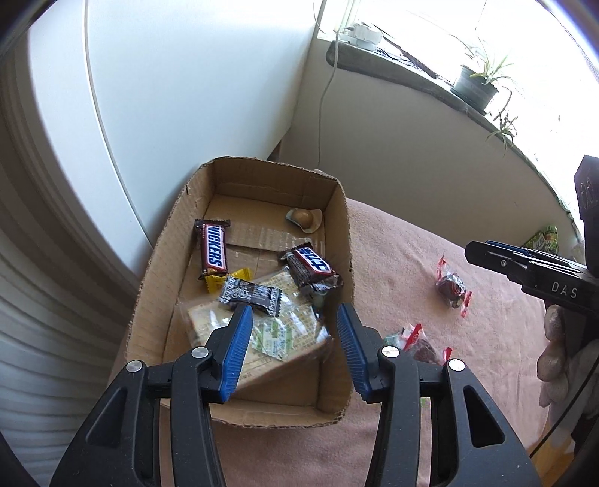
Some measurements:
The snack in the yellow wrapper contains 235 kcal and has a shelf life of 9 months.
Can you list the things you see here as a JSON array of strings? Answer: ["cardboard box", "wrapped snacks", "clear package", "pink cloth", "potted plant", "windowsill", "white panel", "robot gripper", "second robot arm"]
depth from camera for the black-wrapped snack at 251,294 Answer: 18.7 cm
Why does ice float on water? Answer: Ice floats because it is less dense than liquid water.
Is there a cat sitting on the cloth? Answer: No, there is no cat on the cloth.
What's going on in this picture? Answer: A gripper with blue-tipped fingers is held over an open cardboard box of wrapped snacks on a pink cloth, with another robot arm at the right and a plant by the window.
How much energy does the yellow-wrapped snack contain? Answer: 235 kcal
